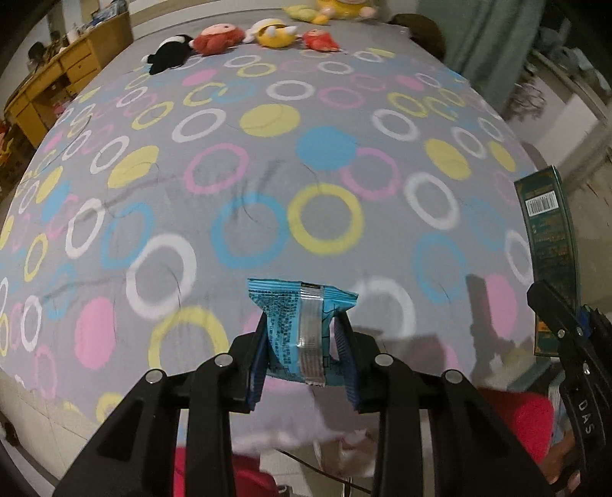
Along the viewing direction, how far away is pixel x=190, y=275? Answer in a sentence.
It's about 10.2 inches away.

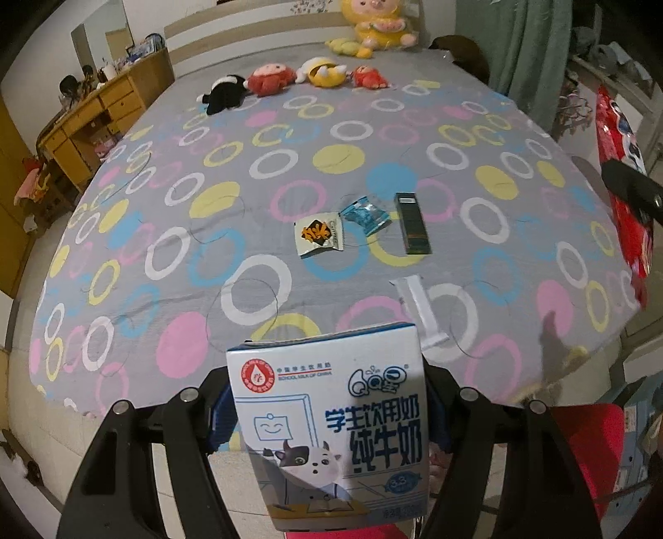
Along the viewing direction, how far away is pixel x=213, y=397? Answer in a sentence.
It's about 3.0 inches away.

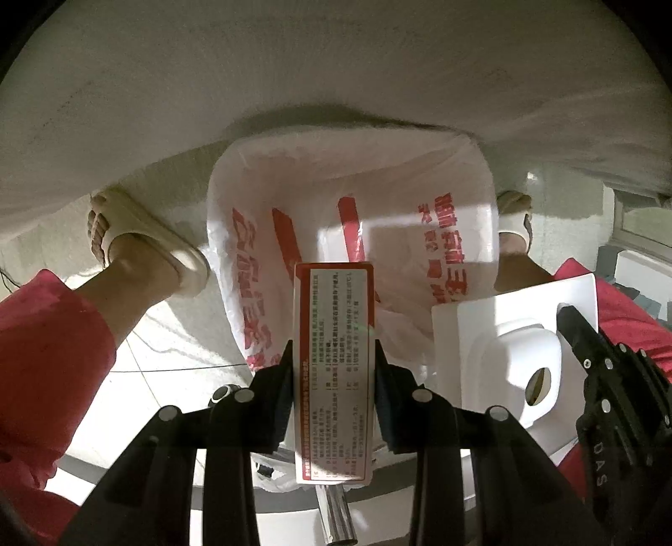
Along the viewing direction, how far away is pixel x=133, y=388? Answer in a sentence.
It's about 16.6 inches away.

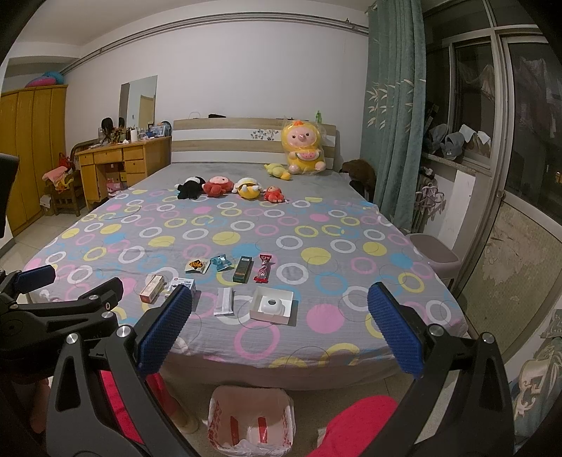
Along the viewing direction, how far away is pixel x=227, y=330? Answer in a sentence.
It's about 18.1 inches away.

